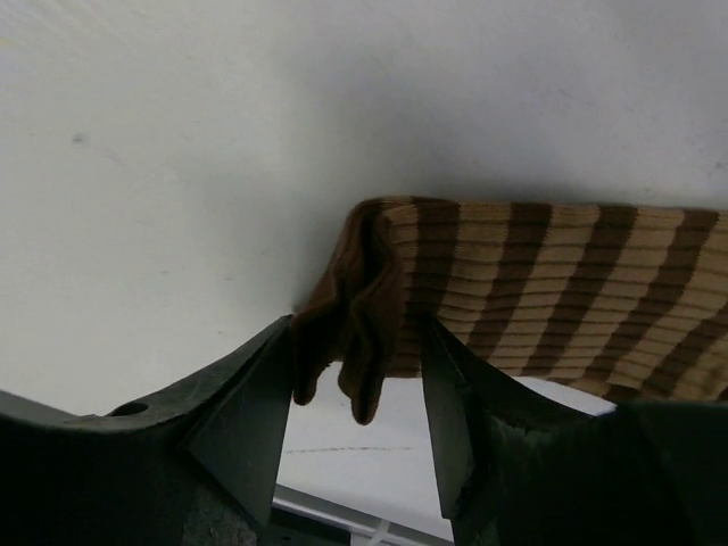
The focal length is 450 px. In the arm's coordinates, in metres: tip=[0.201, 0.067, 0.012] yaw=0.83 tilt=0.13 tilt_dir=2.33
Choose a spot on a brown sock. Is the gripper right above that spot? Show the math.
Brown sock: pixel (600, 300)
Where the gripper would land: (357, 326)
Gap right in the picture: about 0.076 m
Gap up in the picture: about 0.011 m
Picture right, in the arm's axes = (cos(yaw), sin(yaw)) = (cos(0.83), sin(0.83)) = (0.675, 0.738)
Picture up, in the arm's axes = (-sin(yaw), cos(yaw)) = (-0.738, 0.675)
Move = gap right * picture right + gap up * picture up = 0.076 * (0.675, 0.738) + 0.011 * (-0.738, 0.675) = (0.043, 0.064) m
Target = tip + move = (0.201, 0.067) + (0.043, 0.064) = (0.244, 0.131) m
Length of the move = sqrt(0.043^2 + 0.064^2) = 0.077 m
Lined up (within 0.02 m)? 0.077 >= 0.02, so no
